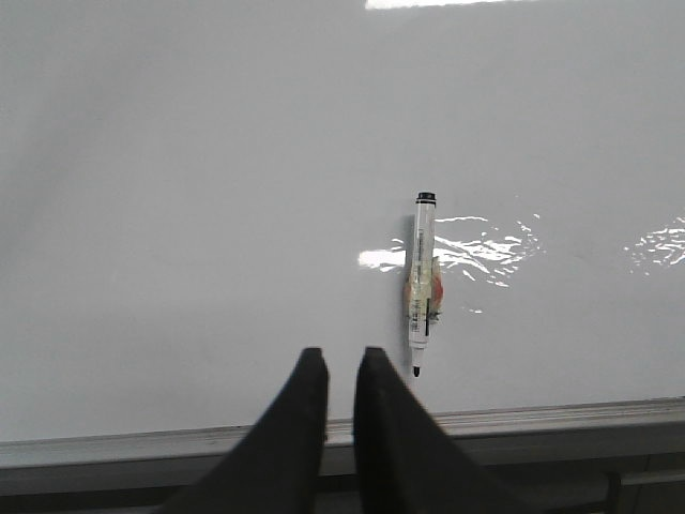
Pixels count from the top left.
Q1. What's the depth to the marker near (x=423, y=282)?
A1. Estimated at 0.389 meters.

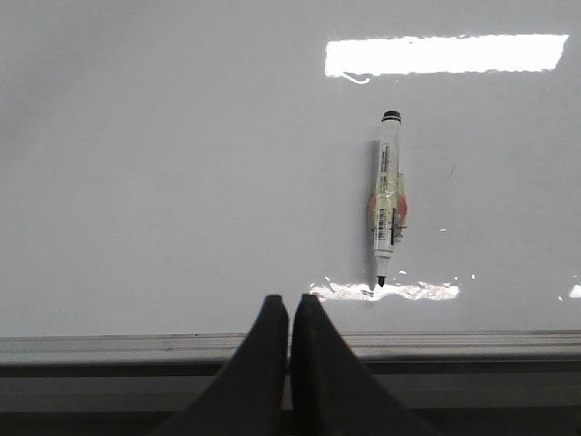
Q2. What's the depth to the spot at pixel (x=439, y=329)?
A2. Estimated at 0.335 meters.

